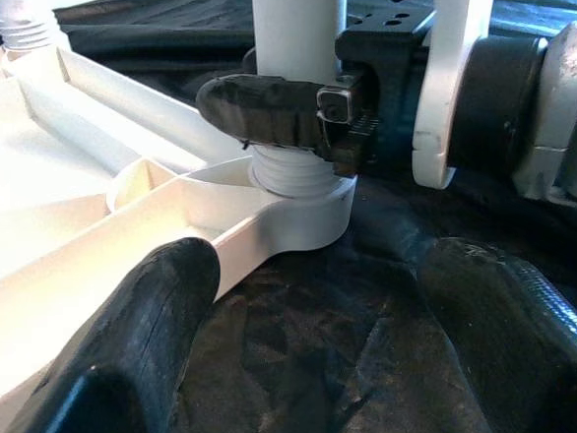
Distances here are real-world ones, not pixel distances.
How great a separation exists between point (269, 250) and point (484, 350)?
139mm

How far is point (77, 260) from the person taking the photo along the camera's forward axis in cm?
17.0

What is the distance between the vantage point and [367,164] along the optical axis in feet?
0.535

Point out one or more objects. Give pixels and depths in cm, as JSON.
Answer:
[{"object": "threaded collar", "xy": [289, 168], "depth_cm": 19.0}]

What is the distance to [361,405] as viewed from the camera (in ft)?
0.494

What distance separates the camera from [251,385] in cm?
15.9

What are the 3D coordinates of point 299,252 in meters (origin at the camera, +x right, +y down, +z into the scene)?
(0.006, 0.019, 0.211)

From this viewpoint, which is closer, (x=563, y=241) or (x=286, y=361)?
(x=286, y=361)

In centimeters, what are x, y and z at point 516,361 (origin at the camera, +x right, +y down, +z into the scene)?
(3.8, 2.4, 6.7)

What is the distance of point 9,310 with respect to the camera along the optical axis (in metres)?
0.154

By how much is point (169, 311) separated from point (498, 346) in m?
0.059

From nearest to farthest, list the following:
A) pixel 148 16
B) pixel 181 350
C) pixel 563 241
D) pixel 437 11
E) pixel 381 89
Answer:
pixel 181 350, pixel 437 11, pixel 381 89, pixel 563 241, pixel 148 16

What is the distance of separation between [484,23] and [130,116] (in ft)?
0.848

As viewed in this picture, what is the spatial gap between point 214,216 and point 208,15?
40.2cm

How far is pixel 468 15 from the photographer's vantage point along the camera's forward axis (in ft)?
0.381

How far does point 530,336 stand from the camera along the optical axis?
2.53 inches

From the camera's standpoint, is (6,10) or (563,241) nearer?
(563,241)

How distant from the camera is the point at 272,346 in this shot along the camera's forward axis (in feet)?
0.564
